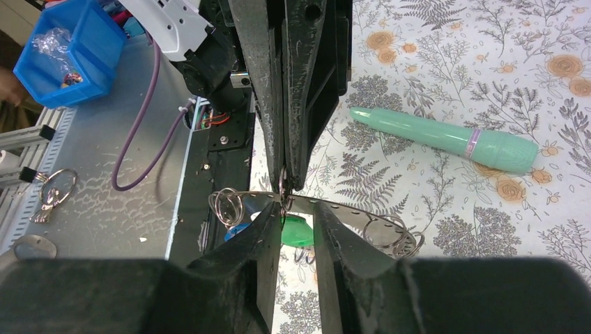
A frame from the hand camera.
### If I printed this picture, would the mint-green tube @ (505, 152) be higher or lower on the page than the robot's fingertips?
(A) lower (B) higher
B

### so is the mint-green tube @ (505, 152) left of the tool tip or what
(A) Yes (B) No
B

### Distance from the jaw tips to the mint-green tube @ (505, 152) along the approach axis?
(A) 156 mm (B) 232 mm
A

